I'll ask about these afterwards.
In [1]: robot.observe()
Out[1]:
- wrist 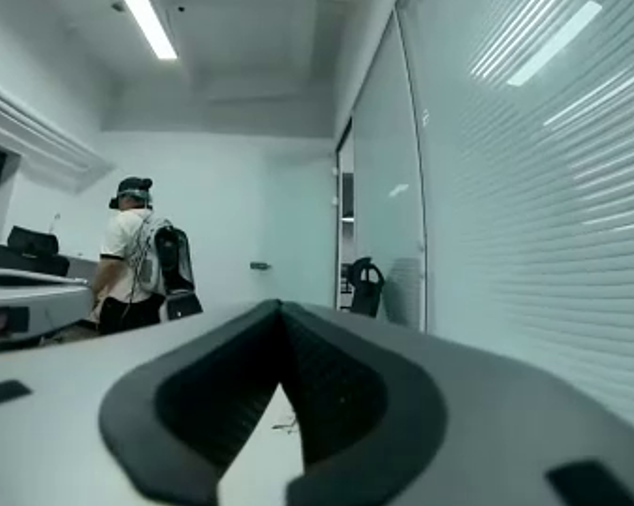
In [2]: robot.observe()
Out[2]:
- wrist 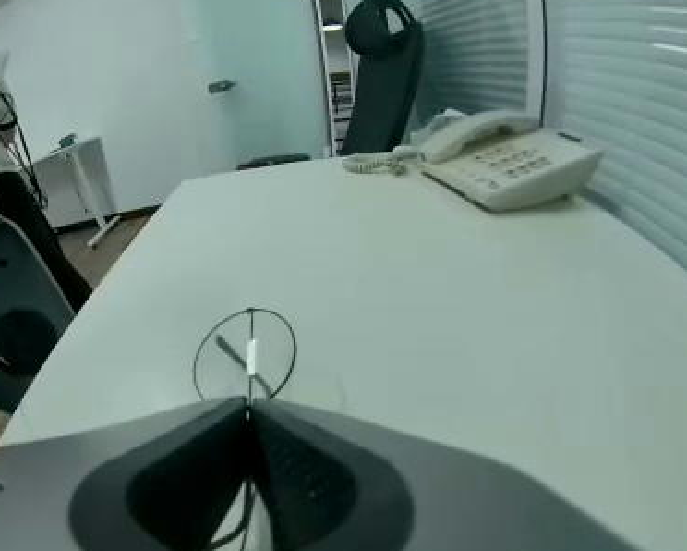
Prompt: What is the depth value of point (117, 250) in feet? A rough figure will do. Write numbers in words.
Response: six feet

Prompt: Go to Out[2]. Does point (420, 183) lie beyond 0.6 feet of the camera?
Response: yes

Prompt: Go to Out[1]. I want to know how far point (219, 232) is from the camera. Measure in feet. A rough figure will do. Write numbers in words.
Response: ten feet

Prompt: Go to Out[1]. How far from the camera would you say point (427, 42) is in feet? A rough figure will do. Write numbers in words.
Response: three feet

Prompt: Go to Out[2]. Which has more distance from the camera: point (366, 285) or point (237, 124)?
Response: point (237, 124)

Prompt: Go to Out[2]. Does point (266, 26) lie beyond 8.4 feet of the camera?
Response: no

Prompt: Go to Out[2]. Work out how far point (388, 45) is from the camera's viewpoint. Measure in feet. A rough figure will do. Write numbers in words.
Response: two feet

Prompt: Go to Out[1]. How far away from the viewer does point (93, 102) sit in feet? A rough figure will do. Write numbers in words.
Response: nine feet

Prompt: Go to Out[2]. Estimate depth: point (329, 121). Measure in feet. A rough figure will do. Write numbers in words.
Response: seven feet

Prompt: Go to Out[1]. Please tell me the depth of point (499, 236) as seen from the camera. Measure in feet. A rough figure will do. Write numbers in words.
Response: two feet

